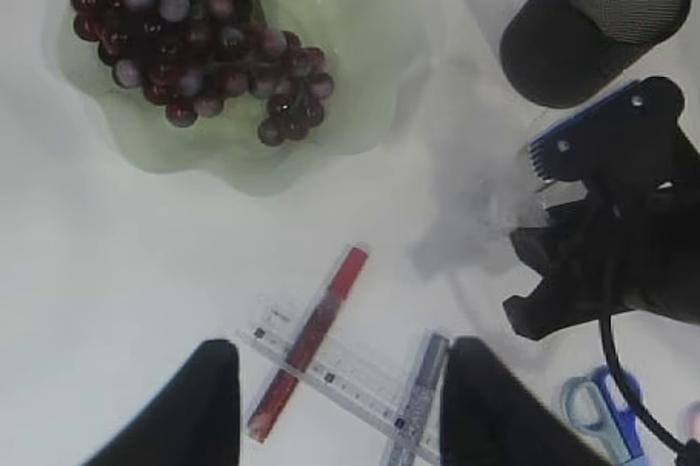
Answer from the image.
the silver glue near (399, 454) side-to-side offset (millimetres): right by 39
the red glue near (311, 339) from gripper fingertips (millimetres): 350
TCP vertical move in camera frame for the silver glue near (399, 454): down
